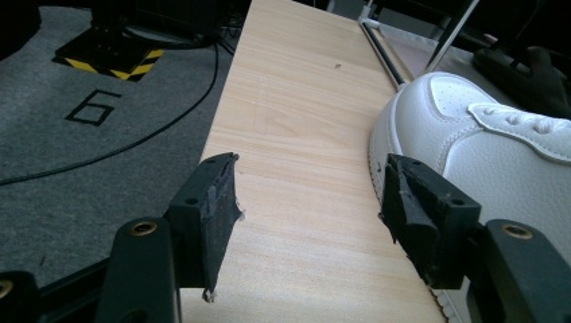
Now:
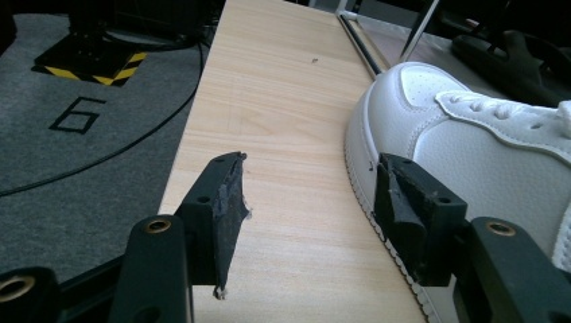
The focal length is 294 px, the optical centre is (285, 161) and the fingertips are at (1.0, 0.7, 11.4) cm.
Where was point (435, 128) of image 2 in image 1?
[469, 139]
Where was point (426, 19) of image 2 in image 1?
[455, 31]
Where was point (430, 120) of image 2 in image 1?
[463, 131]
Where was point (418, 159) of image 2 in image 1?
[450, 169]
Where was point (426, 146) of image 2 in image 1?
[459, 156]
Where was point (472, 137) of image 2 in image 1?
[509, 150]
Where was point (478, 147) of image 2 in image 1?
[516, 160]
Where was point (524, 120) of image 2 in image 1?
[567, 135]
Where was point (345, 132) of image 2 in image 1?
[369, 139]
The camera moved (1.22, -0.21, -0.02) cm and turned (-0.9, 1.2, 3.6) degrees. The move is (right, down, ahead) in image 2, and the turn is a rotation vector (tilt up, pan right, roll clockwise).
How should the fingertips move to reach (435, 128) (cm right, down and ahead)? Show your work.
Same point in image 1: (469, 139)
Lens distortion: small
Corrected for the turn = (469, 139) rotated by (0.9, -1.2, -3.6) degrees = (459, 123)
Disparity in x = 459 - 435 = 24 px
Pixels from centre = 459 - 285 = 174 px
Depth = (focal length × move right - pixels from centre × move ahead) / disparity = (294 × 1.22 - 174 × (-0.02)) / 24 = (358.68 - (-3.48)) / 24 = 362.16 / 24 = 15.1 cm
Right of the camera = (x - centre x) × depth / focal length = (435 - 285) × 15.1 / 294 = 7.7 cm
Down from the camera = (y - centre y) × depth / focal length = (128 - 161) × 15.1 / 294 = -1.7 cm
From the fingertips = (right, down, depth) - fingertips = (7.7, -1.7, 15.1) - (1.0, 0.7, 11.4) = (6.7, -2.4, 3.7) cm
Is that point where the fingertips would close? no
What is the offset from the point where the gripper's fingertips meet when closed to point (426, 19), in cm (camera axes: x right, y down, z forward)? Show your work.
Same point in image 1: (455, 31)
Lens distortion: small, but the shift is too small to rely on once the turn is undone
Estimated depth ≈ 25.5 cm
Right of the camera ≈ 12.4 cm
Down from the camera ≈ -12.5 cm
From the fingertips = (right, down, depth) - fingertips = (12.4, -12.5, 25.5) - (1.0, 0.7, 11.4) = (11.4, -13.2, 14.1) cm
Is that point where the fingertips would close? no
